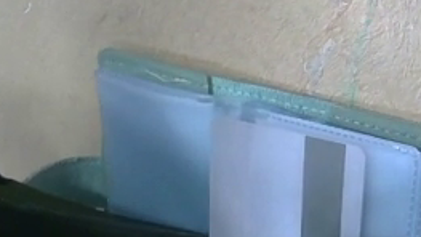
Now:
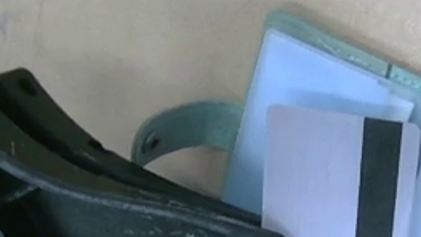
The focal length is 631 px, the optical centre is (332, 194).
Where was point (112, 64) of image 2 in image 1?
out of view
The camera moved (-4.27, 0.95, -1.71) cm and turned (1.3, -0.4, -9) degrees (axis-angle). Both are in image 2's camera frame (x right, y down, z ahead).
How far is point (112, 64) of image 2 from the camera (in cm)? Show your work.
Same point in image 1: out of view, so can't triangulate
Depth by eye ≈ 31.4 cm
